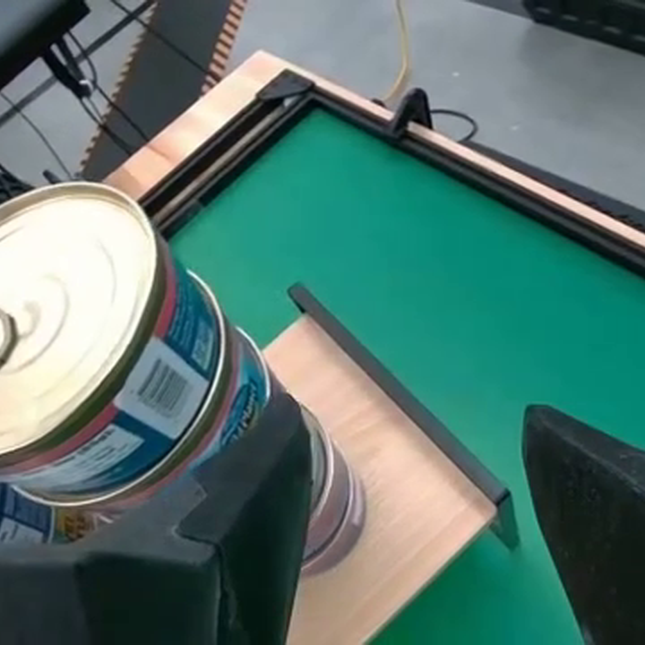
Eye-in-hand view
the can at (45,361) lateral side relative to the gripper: left
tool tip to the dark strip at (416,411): 9 inches
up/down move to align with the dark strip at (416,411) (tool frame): 4 inches down
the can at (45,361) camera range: 6 inches
